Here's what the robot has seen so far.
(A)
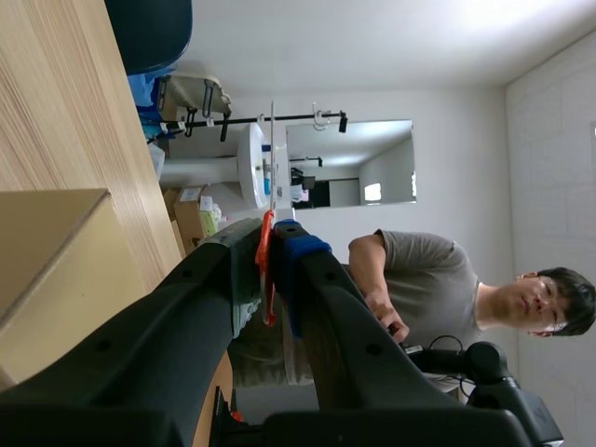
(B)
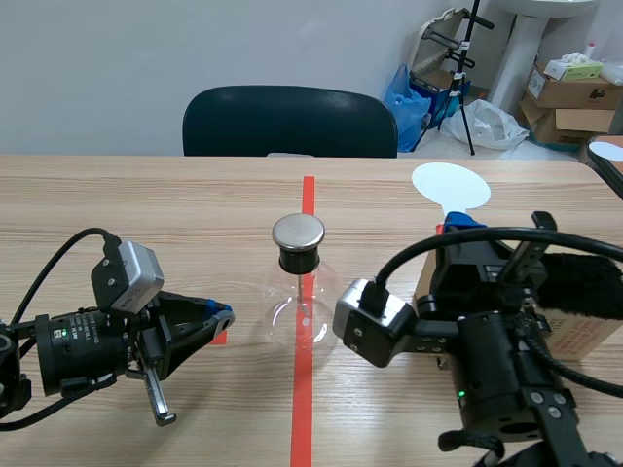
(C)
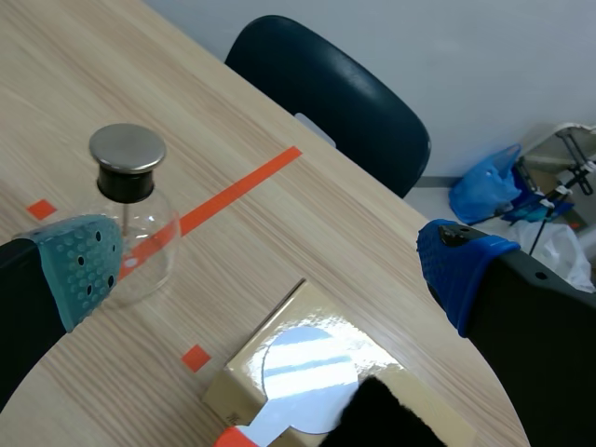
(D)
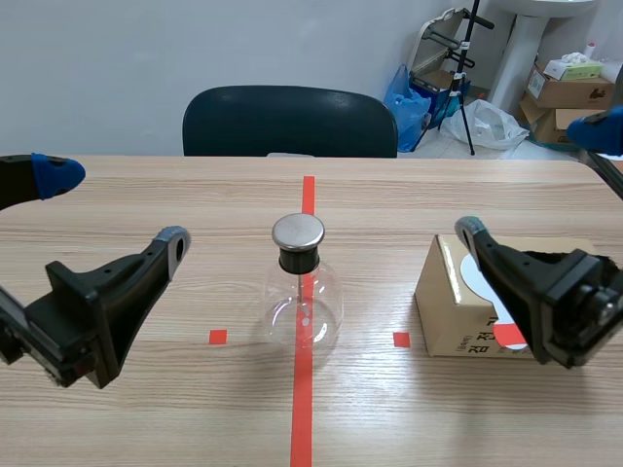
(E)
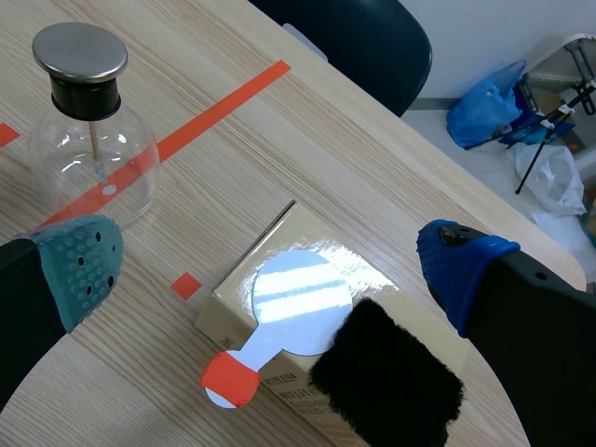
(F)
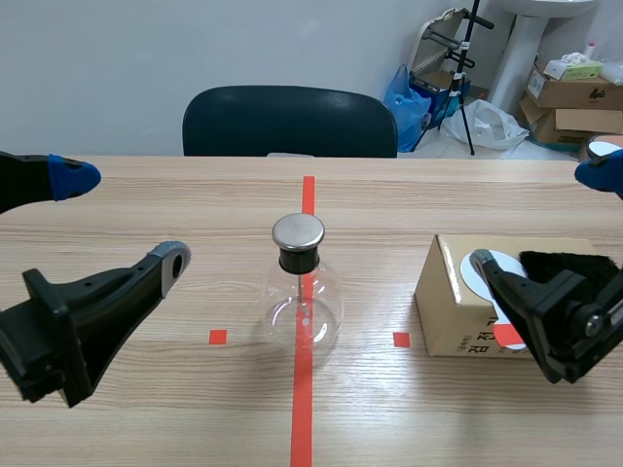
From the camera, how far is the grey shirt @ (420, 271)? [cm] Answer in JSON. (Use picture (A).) {"value_cm": 103.1}
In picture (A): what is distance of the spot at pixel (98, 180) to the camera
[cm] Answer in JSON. {"value_cm": 38.5}
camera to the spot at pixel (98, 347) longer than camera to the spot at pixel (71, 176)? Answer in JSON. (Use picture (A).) {"value": false}
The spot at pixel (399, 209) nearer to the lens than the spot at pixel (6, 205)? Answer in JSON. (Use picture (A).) {"value": false}
